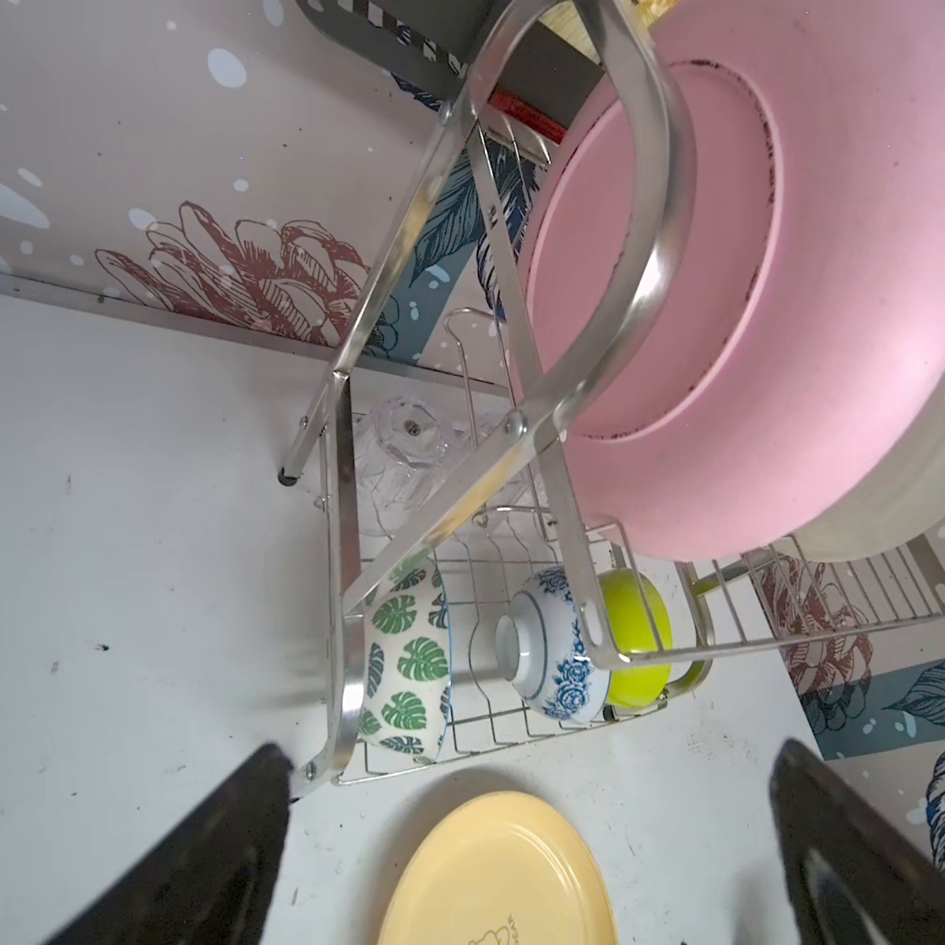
(1) Tell me whether the cream-yellow plate located at (502, 880) sits left of the fingers.
Solution: yes
(2) How much more forward travel do the fingers need to be level with the cream-yellow plate located at (502, 880)?
Solution: approx. 168 mm
(3) vertical offset, wrist-cam image, gripper line to the cream-yellow plate located at (502, 880)
Solution: down: 363 mm
